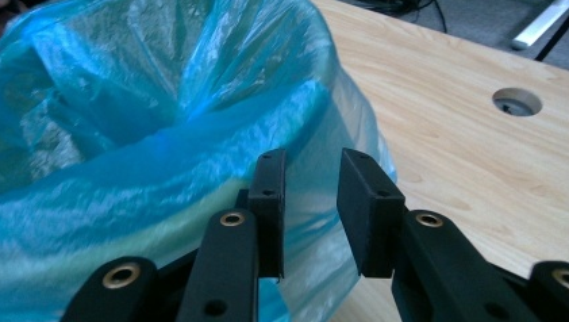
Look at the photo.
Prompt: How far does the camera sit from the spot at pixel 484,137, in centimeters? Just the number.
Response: 32.7

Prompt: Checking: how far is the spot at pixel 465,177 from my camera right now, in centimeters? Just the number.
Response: 30.2

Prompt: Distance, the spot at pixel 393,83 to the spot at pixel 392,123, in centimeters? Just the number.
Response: 7.5

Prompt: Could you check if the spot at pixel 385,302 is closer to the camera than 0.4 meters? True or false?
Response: True

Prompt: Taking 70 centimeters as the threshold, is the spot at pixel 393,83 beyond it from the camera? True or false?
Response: False

